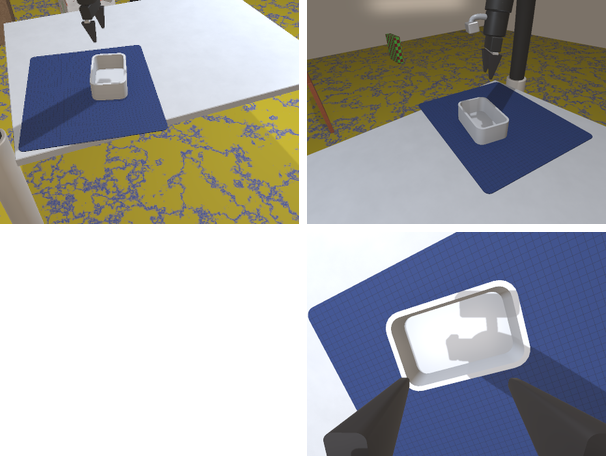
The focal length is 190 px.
depth from camera for the bin at column 459, row 336
Round it.
The bin at column 459, row 336 sits about 29 cm away.
depth from camera for the spot at column 584, row 336
Round it.
The spot at column 584, row 336 sits about 29 cm away.
depth from camera for the spot at column 369, row 235
Round it.
The spot at column 369, row 235 sits about 28 cm away.
depth from camera for the spot at column 448, row 259
Round it.
The spot at column 448, row 259 sits about 28 cm away.
depth from camera for the spot at column 415, row 325
Round it.
The spot at column 415, row 325 sits about 29 cm away.
